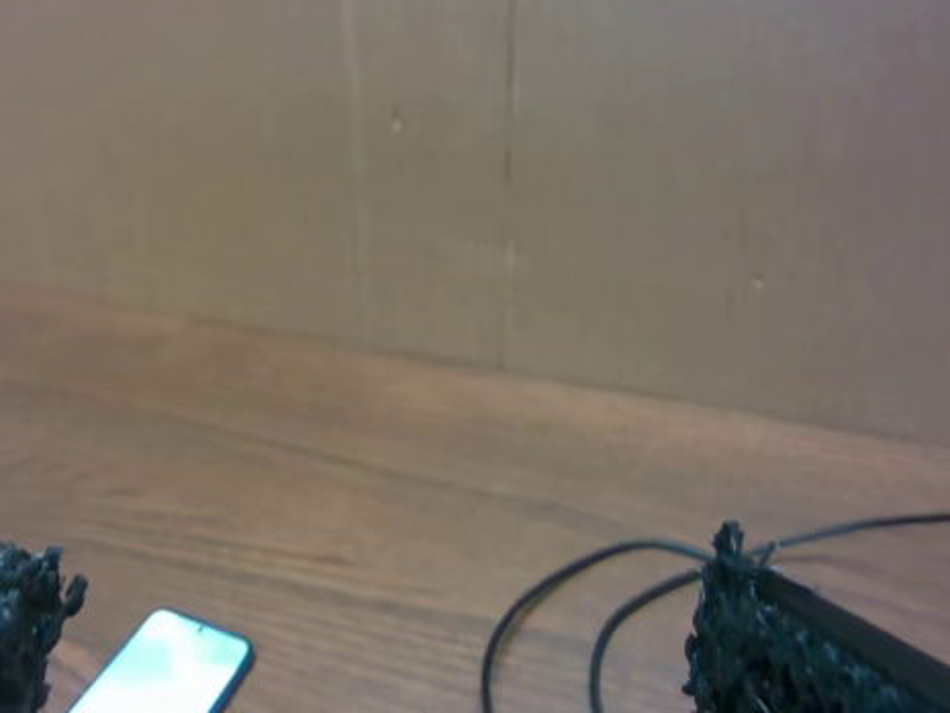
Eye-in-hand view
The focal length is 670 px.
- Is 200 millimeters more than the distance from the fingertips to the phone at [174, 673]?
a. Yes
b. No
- b
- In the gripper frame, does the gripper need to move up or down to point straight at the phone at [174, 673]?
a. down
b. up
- a
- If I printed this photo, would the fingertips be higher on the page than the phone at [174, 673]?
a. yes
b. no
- a
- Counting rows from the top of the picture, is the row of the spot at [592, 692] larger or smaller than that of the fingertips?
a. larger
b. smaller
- a
